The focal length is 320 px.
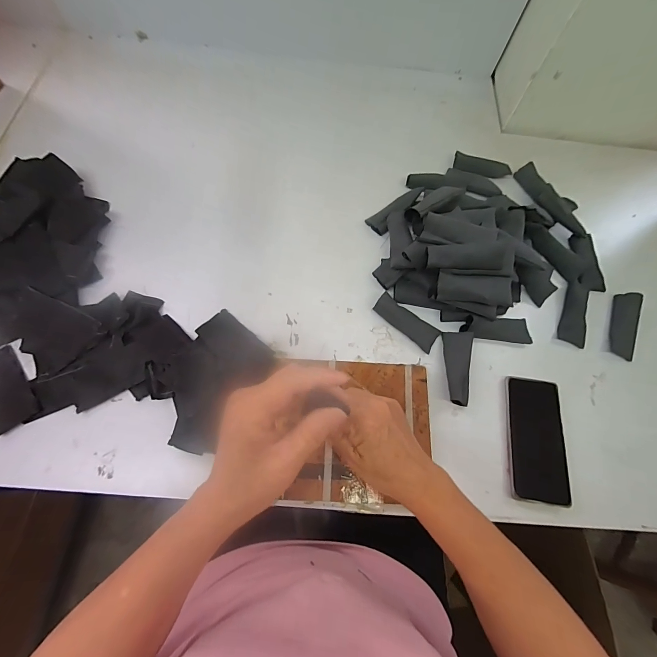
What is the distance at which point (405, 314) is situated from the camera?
48.7cm

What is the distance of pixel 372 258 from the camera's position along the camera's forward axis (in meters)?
0.53

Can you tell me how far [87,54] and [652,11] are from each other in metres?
1.05

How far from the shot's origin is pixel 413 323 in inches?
19.13

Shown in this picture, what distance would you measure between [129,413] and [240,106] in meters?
0.62

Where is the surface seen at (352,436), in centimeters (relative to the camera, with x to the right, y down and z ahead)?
(2.0, 9.1, 27.0)

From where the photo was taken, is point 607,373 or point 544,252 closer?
point 607,373

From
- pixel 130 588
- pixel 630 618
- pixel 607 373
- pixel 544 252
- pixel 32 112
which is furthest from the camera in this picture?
pixel 630 618

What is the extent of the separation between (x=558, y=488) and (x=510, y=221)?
0.38m

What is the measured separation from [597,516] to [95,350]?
2.339 ft

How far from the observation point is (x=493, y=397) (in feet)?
1.52

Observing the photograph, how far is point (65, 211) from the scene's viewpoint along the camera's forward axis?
1.613ft

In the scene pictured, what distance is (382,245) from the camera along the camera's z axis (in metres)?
0.54

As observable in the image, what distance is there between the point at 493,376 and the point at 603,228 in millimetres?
415

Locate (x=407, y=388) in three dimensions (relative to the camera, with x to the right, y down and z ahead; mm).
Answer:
(110, 85, 447)

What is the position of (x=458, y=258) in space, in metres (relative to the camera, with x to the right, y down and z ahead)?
(0.174, -0.094, 0.425)

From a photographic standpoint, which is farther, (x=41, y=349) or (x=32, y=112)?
(x=32, y=112)

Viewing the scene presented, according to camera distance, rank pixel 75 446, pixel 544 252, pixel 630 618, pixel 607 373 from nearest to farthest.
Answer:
pixel 75 446 < pixel 607 373 < pixel 544 252 < pixel 630 618

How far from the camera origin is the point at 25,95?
62.5cm

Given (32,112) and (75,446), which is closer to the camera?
(75,446)

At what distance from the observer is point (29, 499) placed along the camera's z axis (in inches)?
30.15

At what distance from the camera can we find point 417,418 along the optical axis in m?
0.43

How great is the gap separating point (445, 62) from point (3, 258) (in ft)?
3.06
